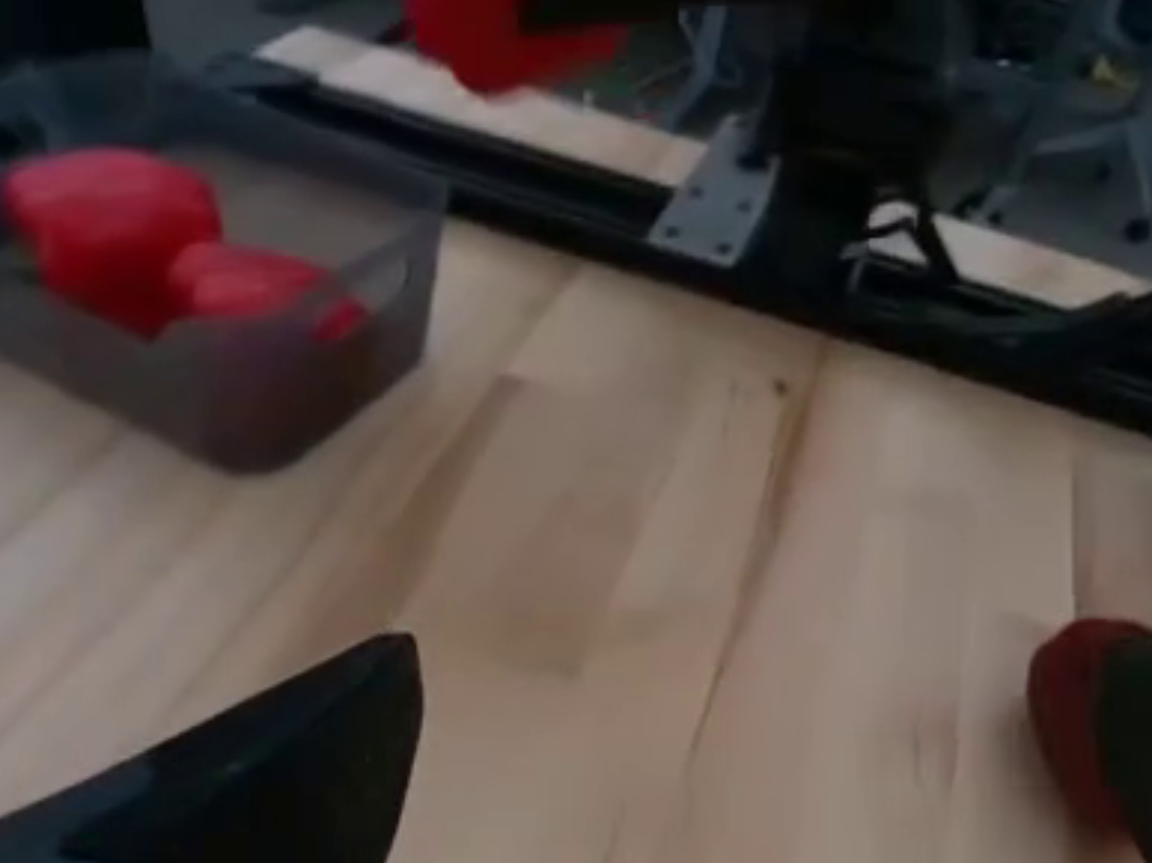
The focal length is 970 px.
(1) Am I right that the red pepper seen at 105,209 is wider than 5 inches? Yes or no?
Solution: No.
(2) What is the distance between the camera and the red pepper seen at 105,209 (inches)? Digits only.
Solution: 14.5
